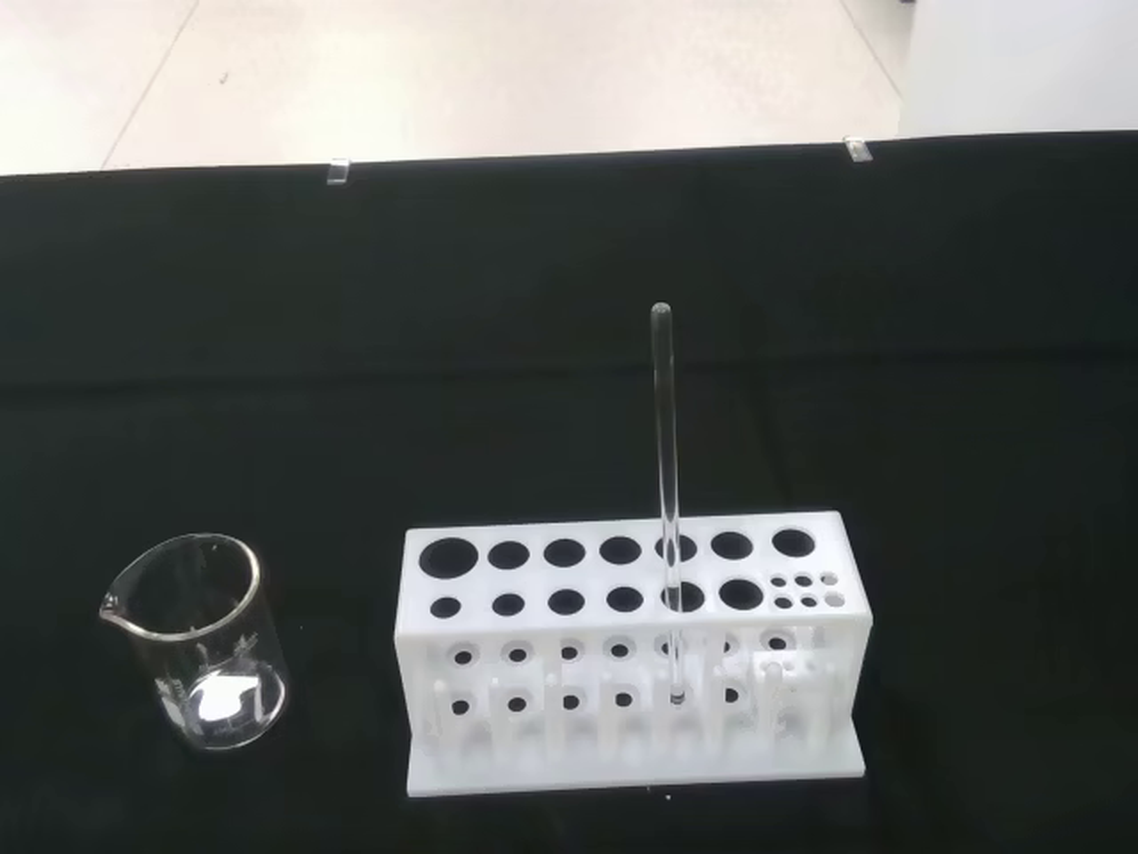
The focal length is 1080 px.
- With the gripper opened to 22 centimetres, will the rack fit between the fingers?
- yes
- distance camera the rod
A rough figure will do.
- around 48 centimetres
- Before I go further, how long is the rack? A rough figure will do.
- around 23 centimetres
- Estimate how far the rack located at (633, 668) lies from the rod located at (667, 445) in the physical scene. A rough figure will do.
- around 14 centimetres
